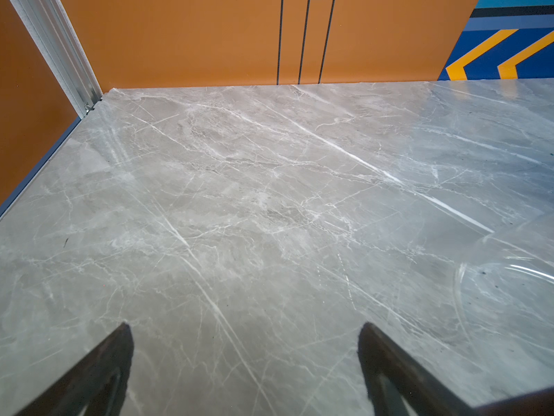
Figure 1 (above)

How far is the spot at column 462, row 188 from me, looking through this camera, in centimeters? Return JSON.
{"estimate_cm": 25.2}
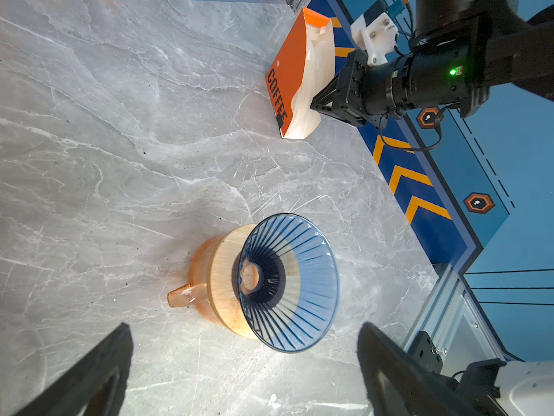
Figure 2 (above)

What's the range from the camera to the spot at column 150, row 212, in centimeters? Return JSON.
{"estimate_cm": 27.4}
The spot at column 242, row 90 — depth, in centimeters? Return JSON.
{"estimate_cm": 41.3}
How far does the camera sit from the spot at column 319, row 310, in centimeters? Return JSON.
{"estimate_cm": 20.7}
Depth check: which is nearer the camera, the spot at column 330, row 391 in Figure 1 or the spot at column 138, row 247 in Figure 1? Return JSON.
{"estimate": "spot at column 330, row 391 in Figure 1"}
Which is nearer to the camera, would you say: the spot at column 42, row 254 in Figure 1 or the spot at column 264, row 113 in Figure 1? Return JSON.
{"estimate": "spot at column 42, row 254 in Figure 1"}
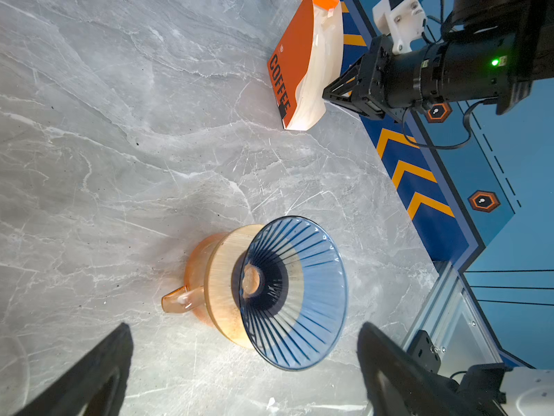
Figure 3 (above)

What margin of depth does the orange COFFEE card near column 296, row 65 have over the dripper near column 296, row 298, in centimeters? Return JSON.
{"estimate_cm": 14.3}
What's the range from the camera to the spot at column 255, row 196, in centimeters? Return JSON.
{"estimate_cm": 34.8}
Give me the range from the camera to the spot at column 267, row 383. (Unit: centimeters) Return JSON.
{"estimate_cm": 29.8}
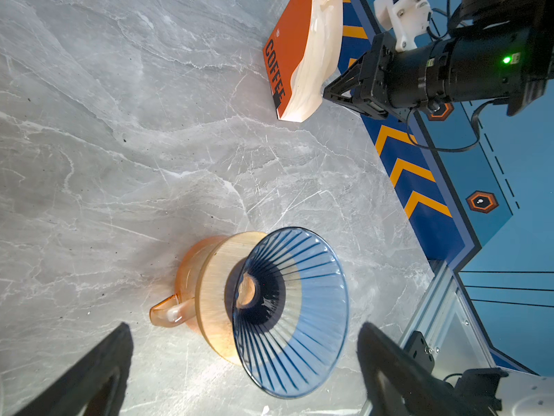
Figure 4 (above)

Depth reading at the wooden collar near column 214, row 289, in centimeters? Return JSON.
{"estimate_cm": 17.6}
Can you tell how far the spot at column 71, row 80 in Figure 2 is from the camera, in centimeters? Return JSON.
{"estimate_cm": 25.9}
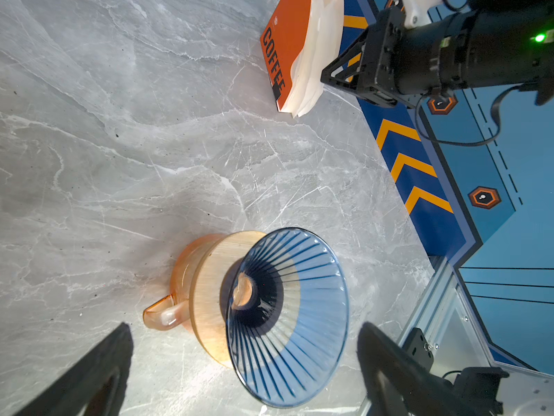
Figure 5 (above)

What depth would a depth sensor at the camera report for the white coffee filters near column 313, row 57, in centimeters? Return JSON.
{"estimate_cm": 31.6}
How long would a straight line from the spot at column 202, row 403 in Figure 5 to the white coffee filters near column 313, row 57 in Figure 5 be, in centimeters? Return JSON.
{"estimate_cm": 40.8}
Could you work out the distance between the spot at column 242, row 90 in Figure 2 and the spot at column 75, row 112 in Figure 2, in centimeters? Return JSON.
{"estimate_cm": 25.9}
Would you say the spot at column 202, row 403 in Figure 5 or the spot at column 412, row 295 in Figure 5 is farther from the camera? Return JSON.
{"estimate": "spot at column 412, row 295 in Figure 5"}
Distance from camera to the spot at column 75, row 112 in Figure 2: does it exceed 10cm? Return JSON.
{"estimate": true}
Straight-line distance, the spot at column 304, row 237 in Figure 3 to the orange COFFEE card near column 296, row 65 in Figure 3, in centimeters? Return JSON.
{"estimate_cm": 27.5}
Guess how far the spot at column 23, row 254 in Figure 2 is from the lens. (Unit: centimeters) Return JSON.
{"estimate_cm": 19.9}
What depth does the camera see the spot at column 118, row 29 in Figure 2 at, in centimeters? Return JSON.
{"estimate_cm": 31.0}
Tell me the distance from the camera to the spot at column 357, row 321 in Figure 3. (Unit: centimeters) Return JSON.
{"estimate_cm": 41.1}
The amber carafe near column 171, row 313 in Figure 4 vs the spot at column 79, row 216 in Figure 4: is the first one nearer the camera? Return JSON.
{"estimate": true}
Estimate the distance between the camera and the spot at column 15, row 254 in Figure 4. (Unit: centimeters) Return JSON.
{"estimate_cm": 17.5}
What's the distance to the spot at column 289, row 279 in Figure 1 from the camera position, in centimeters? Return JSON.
{"estimate_cm": 18.1}
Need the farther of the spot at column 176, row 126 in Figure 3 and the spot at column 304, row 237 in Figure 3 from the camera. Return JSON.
{"estimate": "spot at column 176, row 126 in Figure 3"}
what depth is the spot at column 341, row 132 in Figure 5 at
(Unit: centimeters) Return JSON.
{"estimate_cm": 47.4}
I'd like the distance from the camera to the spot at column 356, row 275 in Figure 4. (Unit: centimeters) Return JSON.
{"estimate_cm": 43.1}
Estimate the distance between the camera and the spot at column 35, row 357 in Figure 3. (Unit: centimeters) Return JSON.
{"estimate_cm": 17.9}
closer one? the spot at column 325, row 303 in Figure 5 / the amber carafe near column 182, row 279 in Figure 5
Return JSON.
{"estimate": "spot at column 325, row 303 in Figure 5"}
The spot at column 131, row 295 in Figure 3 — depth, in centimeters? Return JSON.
{"estimate_cm": 23.0}
